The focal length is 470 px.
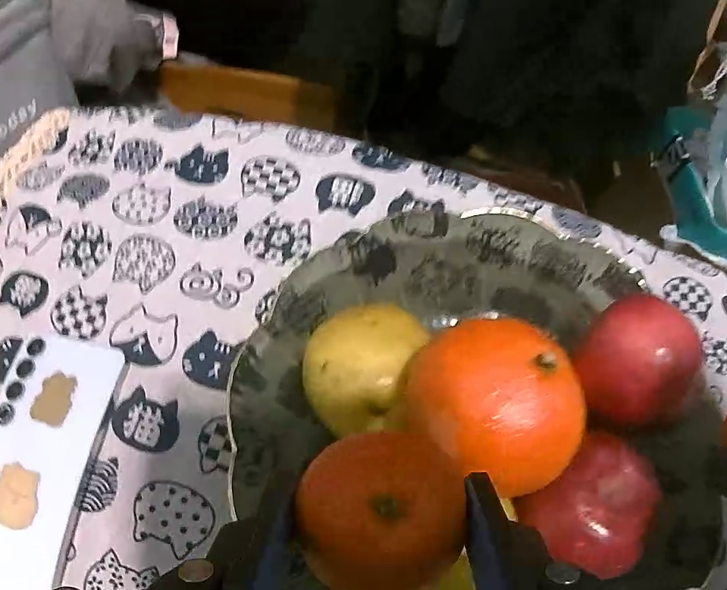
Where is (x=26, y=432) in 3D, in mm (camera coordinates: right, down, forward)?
(-178, 64, 190)

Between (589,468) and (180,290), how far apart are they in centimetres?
23.5

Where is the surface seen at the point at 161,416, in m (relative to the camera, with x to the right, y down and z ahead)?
(-0.106, 0.060, 0.221)

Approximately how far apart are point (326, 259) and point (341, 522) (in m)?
0.172

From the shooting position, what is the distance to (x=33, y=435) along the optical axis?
19.0 centimetres

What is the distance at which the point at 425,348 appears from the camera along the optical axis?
5.94 inches

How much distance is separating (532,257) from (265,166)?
187 millimetres

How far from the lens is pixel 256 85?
68.1cm

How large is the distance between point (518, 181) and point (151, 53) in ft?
2.105

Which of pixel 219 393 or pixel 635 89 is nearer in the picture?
pixel 219 393

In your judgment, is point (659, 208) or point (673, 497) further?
point (659, 208)

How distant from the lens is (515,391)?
129mm

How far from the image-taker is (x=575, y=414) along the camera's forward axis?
0.439 feet

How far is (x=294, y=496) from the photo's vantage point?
4.02 inches

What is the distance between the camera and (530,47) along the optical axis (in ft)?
1.370

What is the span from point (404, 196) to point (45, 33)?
36.2cm

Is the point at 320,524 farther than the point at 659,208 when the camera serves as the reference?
No

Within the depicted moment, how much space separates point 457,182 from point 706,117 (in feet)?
1.663

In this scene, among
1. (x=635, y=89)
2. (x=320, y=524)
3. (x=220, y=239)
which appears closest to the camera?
(x=320, y=524)

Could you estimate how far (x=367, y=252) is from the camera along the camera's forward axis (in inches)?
11.00

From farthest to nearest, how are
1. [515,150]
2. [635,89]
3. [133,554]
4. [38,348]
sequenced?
1. [515,150]
2. [635,89]
3. [38,348]
4. [133,554]

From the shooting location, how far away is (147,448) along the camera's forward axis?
0.209 metres

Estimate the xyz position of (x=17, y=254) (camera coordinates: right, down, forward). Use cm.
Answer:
(-23.8, -3.8, 25.7)
